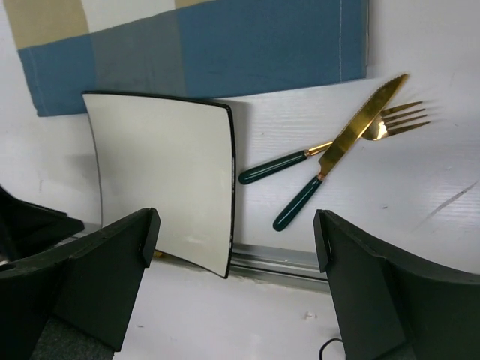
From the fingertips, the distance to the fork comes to 7 inches.
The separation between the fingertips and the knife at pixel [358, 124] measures 7 inches.
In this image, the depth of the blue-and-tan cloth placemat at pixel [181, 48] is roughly 12 inches.
